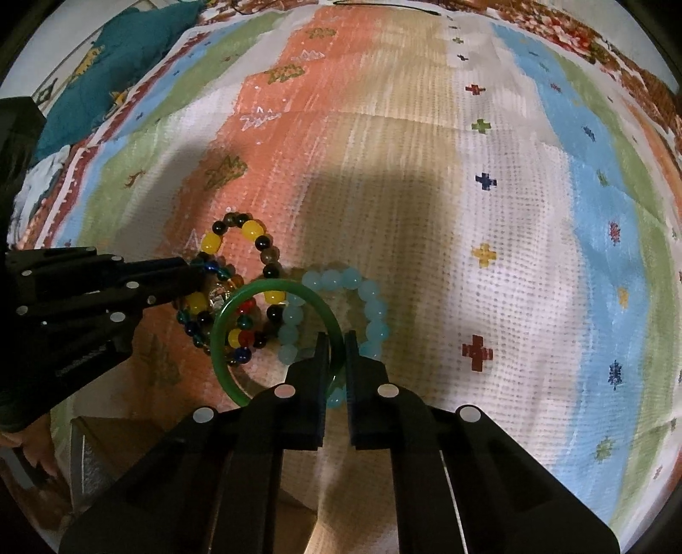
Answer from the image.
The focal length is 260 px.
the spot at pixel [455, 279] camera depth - 0.136 m
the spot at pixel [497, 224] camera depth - 0.141 m
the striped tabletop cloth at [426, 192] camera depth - 0.153 m
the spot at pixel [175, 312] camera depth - 0.150 m
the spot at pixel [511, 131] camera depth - 0.156 m
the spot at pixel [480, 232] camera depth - 0.142 m
